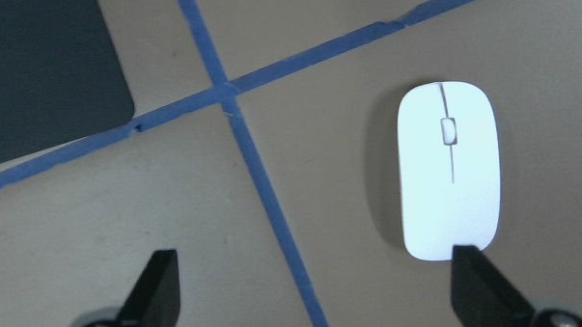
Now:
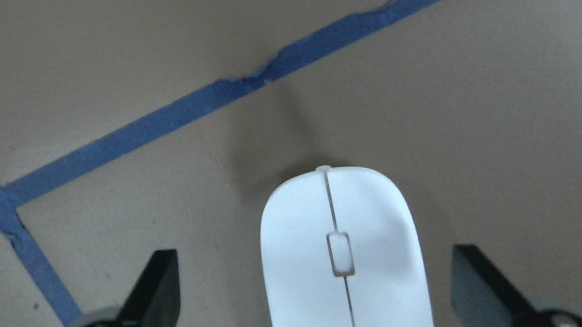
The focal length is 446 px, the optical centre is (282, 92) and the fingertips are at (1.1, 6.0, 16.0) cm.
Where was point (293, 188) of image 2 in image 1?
[420, 91]
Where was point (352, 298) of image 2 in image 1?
[454, 159]
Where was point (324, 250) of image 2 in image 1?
[439, 128]
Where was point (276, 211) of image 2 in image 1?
[408, 103]
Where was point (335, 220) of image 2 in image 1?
[447, 110]
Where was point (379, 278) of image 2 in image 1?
[471, 147]
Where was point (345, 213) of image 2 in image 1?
[453, 106]
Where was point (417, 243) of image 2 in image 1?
[495, 130]
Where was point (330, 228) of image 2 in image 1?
[443, 115]
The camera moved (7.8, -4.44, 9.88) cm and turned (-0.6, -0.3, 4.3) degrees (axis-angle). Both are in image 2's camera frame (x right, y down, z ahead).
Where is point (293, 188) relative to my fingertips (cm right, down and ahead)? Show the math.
In image 1: (420, 91)
Lens distortion: small
Corrected for the turn = (420, 91) rotated by (0.6, 0.3, -4.3) degrees = (422, 76)
Shift in x = 422 - 293 = 129 px
Pixels from centre = 422 - 282 = 140 px
Depth = (focal length * move right - pixels from centre * move ahead) / shift = (446 * 7.8 - 140 * 9.88) / 129 = (3478.8 - 1383.2) / 129 = 2095.6 / 129 = 16.2 cm
Right of the camera = (x - centre x) * depth / focal length = (293 - 282) * 16.2 / 446 = 0.4 cm
Down from the camera = (y - centre y) * depth / focal length = (188 - 92) * 16.2 / 446 = 3.5 cm
From the fingertips = (right, down, depth) - fingertips = (0.4, 3.5, 16.2) - (1.1, 6.0, 16.0) = (-0.7, -2.5, 0.2) cm
Between the fingers? no
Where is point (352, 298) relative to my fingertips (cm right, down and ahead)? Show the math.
In image 1: (454, 159)
Lens distortion: small
Corrected for the turn = (454, 159) rotated by (0.6, 0.3, -4.3) degrees = (461, 141)
Shift in y = 141 - 298 = -157 px
Pixels from centre = 141 - 92 = 49 px
Depth = (focal length * move down - pixels from centre * move ahead) / shift = (446 * (-4.44) - 49 * 9.88) / (-157) = (-1980.24 - 484.12) / (-157) = -2464.36 / (-157) = 15.7 cm
Right of the camera = (x - centre x) * depth / focal length = (352 - 282) * 15.7 / 446 = 2.5 cm
Down from the camera = (y - centre y) * depth / focal length = (298 - 92) * 15.7 / 446 = 7.3 cm
From the fingertips = (right, down, depth) - fingertips = (2.5, 7.3, 15.7) - (1.1, 6.0, 16.0) = (1.4, 1.3, -0.3) cm
Between the fingers? maybe
